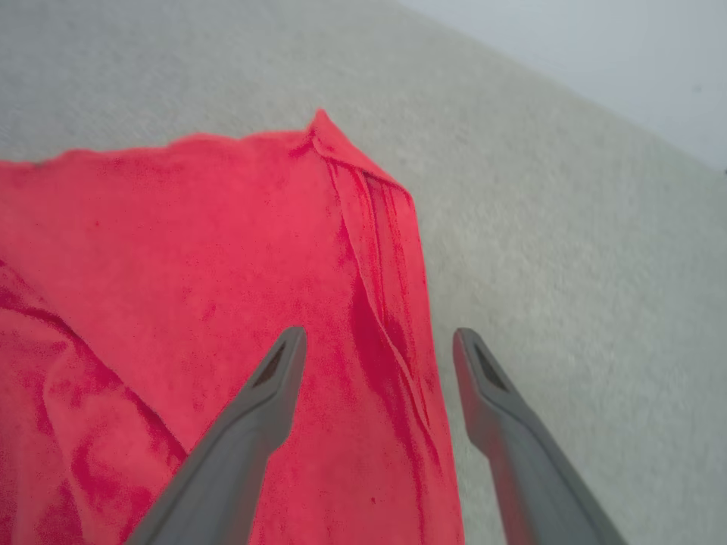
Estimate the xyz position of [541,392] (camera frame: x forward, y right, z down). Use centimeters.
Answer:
(19.1, 9.5, 6.4)

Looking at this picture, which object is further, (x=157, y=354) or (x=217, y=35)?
(x=217, y=35)

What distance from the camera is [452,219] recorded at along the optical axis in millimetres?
227

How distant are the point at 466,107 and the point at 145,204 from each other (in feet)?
0.71

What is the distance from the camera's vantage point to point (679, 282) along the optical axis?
0.745ft

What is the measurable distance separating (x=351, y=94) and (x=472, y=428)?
0.24 metres

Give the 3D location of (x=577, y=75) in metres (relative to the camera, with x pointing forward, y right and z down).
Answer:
(0.451, 0.257, -0.237)

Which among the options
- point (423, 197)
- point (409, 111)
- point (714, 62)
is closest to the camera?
point (423, 197)

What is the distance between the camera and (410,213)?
0.22 metres

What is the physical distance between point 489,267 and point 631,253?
0.10 m

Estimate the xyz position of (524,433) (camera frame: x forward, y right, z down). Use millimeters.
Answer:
(70, 32, 32)

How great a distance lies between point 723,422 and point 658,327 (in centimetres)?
6.4

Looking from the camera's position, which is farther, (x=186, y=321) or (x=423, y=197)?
(x=423, y=197)

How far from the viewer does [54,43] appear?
0.865ft

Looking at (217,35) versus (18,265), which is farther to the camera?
(217,35)

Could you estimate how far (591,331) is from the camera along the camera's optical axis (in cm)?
20.7

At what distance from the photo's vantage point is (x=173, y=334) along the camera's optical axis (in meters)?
0.18

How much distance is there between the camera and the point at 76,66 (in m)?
0.26

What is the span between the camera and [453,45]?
30.5 cm

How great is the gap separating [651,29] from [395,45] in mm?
294

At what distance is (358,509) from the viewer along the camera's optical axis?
0.536 feet

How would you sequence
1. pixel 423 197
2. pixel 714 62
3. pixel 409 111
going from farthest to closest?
pixel 714 62, pixel 409 111, pixel 423 197

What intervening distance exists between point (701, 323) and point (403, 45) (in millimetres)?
282
